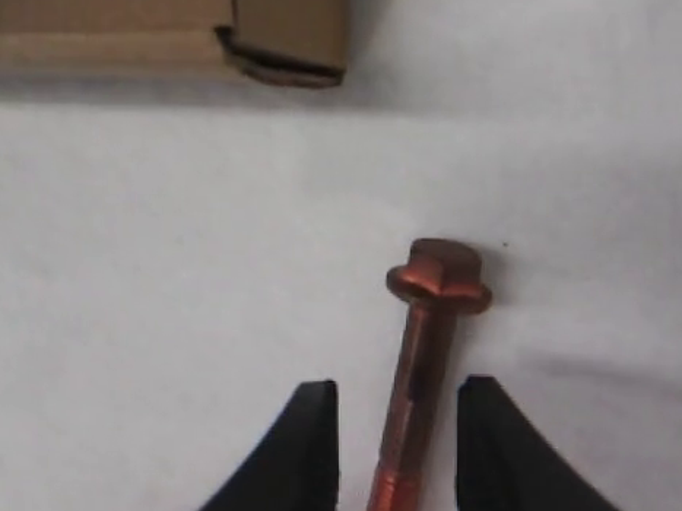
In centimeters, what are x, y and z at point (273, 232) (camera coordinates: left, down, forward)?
(1.5, -0.5, 16.2)

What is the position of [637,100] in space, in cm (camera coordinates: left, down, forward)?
(-5.8, -3.0, 13.6)

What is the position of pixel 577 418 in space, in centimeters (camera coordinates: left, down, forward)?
(-4.9, 3.4, 14.9)

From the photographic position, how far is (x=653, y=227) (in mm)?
139

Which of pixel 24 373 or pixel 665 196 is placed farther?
pixel 24 373

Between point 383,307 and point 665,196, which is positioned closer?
point 665,196

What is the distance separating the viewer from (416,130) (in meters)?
0.149

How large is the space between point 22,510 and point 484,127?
0.491ft

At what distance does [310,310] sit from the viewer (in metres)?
0.163

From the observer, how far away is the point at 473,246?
5.91 inches

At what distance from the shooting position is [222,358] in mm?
171

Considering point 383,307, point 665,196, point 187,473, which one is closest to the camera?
point 665,196

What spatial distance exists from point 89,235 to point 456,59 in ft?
0.312

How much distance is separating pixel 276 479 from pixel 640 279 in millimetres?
88

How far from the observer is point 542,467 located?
9.0 cm

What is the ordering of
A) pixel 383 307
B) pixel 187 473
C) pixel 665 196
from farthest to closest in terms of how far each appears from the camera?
pixel 187 473 > pixel 383 307 > pixel 665 196

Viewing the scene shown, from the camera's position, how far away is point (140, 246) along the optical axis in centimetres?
17.2

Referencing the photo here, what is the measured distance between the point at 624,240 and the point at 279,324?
0.077m

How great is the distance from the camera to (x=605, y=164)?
140 mm

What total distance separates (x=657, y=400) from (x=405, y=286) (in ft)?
0.185

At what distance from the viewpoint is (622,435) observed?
0.483 ft

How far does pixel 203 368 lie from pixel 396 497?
0.053 meters
